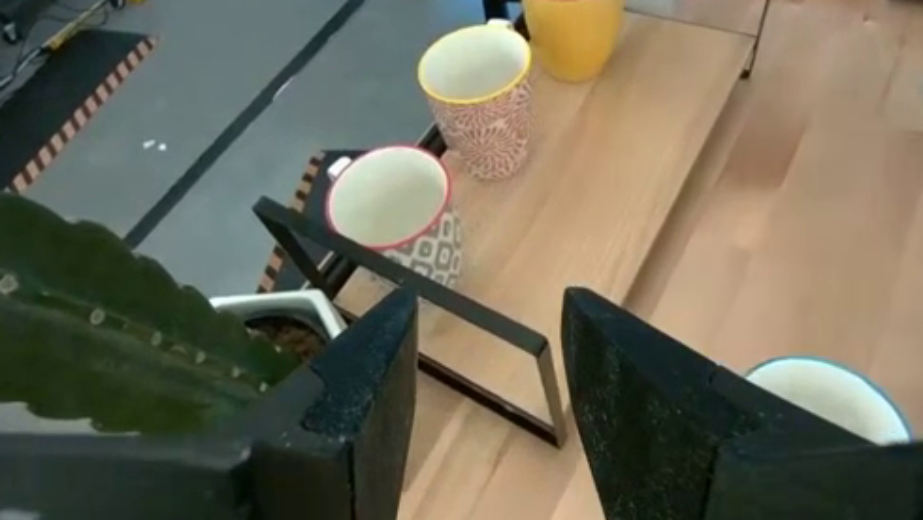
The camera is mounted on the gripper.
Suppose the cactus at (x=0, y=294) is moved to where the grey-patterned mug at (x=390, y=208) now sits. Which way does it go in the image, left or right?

Right.

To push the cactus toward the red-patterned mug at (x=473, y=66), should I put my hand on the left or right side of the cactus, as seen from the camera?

Left.

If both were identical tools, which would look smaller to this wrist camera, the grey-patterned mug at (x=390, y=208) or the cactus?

The grey-patterned mug.

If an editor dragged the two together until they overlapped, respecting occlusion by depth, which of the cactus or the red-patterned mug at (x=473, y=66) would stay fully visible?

The cactus.

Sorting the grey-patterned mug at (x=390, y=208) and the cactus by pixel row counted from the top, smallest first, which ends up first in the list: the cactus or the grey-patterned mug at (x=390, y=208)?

The grey-patterned mug.

